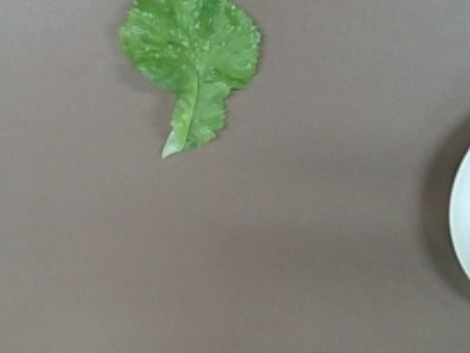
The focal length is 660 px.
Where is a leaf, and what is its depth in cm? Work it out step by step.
Pixel: (191, 40)
Opposite edges: (147, 77), (259, 35)
Apparent span = √((259 - 147)² + (77 - 35)²) = 120 px
Real span ≈ 11.1 cm
Distance from the camera = focal length · real span / apparent span = 660 · 11.1 / 120 = 61.0 cm
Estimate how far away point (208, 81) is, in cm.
61.8
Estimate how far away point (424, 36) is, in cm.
61.9
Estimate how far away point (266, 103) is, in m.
0.631
